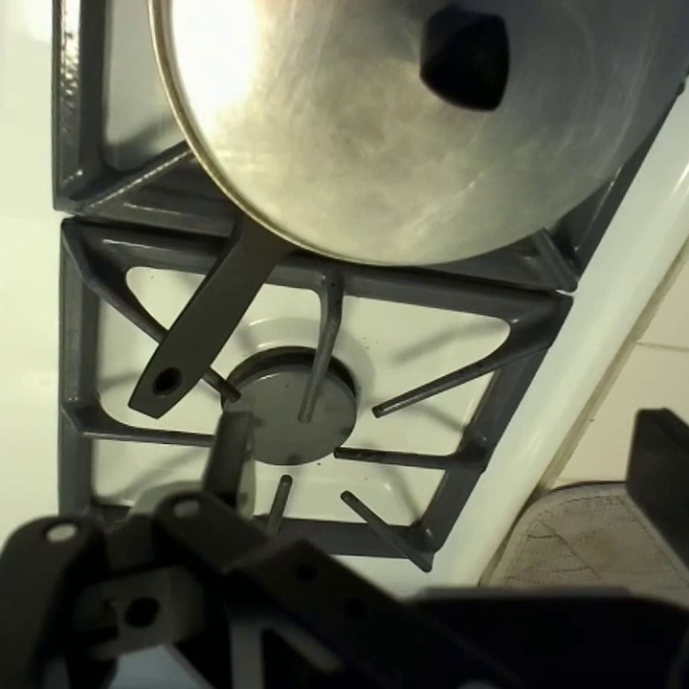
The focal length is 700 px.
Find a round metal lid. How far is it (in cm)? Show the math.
Pixel: (406, 125)
Opposite edges: (184, 132), (648, 132)
Span in the image = 648 - 184 = 464 px
Real span ≈ 14.2 cm
Depth = focal length · real span / span in the image = 700 · 14.2 / 464 = 21.4 cm
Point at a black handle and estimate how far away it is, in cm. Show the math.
Pixel: (210, 317)
Opposite edges: (184, 308), (228, 337)
Span in the image = √((228 - 184)² + (337 - 308)²) = 53 px
Real span ≈ 2.1 cm
Depth = focal length · real span / span in the image = 700 · 2.1 / 53 = 27.7 cm
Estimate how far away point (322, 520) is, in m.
0.492
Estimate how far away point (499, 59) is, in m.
0.167
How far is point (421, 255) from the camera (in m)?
0.241
